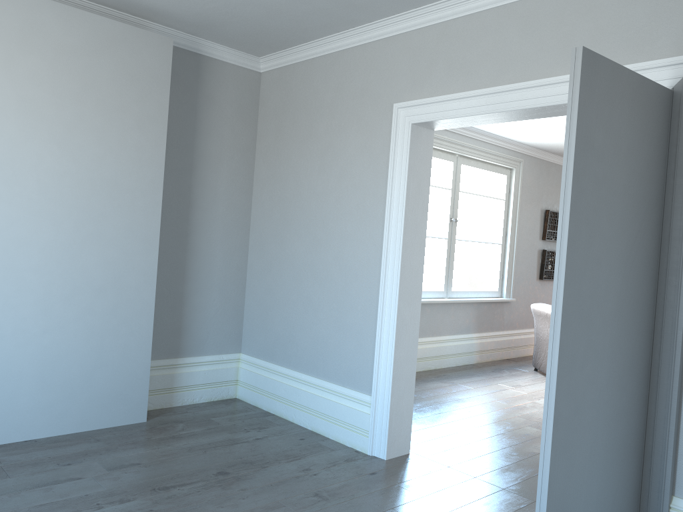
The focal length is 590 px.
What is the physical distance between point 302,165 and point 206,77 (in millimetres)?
1013

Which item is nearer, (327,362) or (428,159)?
(428,159)

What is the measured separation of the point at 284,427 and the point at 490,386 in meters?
2.59

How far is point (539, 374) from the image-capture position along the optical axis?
671cm

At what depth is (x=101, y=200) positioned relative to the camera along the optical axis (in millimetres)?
3731

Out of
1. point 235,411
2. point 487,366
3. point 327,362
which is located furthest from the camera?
point 487,366

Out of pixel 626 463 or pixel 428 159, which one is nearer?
pixel 626 463

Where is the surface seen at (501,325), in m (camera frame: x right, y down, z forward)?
(2.03, 0.93, 7.51)

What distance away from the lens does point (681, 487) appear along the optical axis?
245 centimetres

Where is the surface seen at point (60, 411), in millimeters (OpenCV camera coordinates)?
(-1729, 981, 3637)

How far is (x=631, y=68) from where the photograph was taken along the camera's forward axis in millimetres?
2642

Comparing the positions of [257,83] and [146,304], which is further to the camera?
[257,83]

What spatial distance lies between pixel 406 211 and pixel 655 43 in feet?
5.14

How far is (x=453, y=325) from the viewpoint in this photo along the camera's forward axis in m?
6.82

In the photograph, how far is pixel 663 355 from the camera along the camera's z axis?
98.7 inches

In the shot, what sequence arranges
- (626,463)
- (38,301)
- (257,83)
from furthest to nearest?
(257,83) > (38,301) > (626,463)

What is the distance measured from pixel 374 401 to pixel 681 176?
2119mm

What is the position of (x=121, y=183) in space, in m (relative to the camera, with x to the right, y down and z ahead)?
(-1.42, -0.44, 3.81)

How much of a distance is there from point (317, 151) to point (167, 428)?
7.08 ft

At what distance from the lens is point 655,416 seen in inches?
99.2

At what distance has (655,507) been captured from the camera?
2.50 metres

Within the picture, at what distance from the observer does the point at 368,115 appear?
3.90 meters

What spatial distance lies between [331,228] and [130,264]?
53.4 inches
